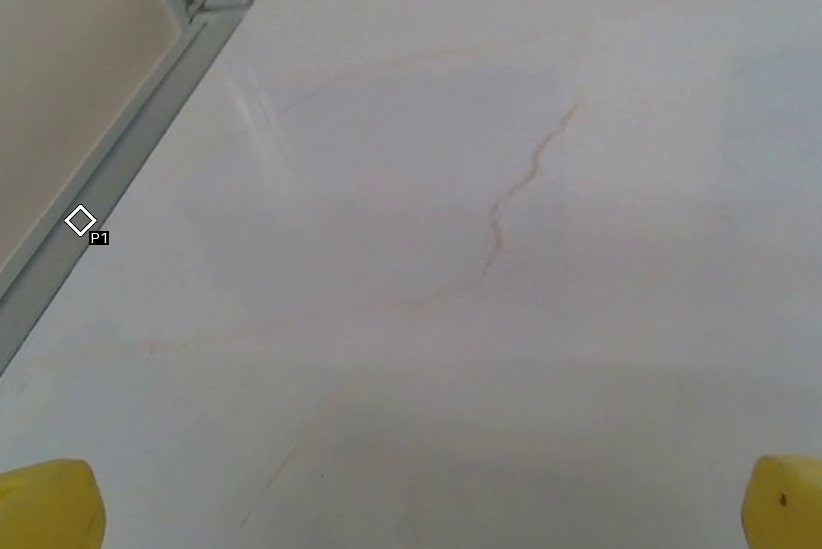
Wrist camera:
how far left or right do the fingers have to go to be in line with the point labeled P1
left 0.171 meters

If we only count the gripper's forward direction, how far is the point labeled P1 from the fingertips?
0.231 meters

